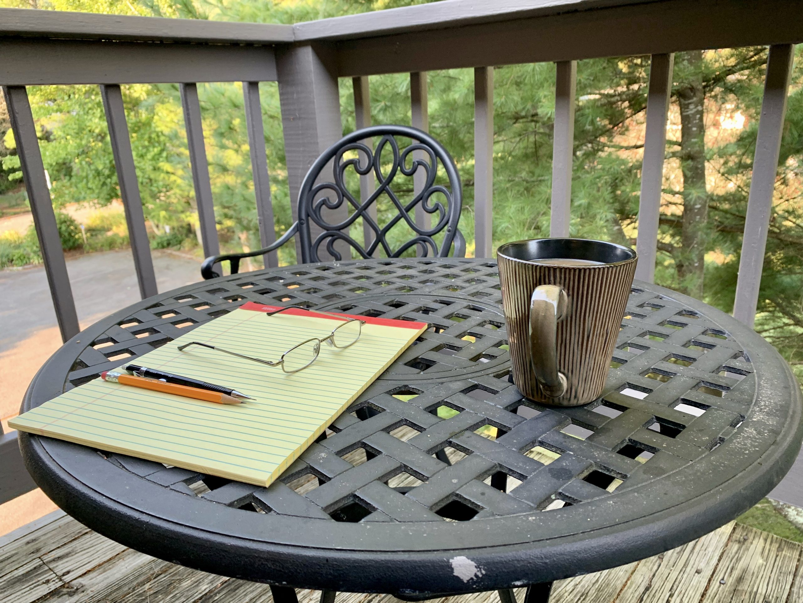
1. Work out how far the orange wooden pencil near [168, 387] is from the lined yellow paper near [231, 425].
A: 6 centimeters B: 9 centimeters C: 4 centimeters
B
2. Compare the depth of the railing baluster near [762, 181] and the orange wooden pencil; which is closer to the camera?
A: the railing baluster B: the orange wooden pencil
B
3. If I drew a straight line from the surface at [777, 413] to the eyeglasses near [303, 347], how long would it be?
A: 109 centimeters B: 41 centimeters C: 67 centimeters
B
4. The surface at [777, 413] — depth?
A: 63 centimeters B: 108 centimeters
A
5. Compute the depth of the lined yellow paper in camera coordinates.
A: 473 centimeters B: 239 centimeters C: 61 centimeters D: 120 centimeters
C
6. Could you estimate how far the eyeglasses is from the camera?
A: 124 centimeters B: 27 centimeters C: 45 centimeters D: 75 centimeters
D
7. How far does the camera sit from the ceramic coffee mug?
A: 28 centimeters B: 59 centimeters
B
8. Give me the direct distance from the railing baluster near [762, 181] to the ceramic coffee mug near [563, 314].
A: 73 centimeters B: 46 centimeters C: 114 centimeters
A
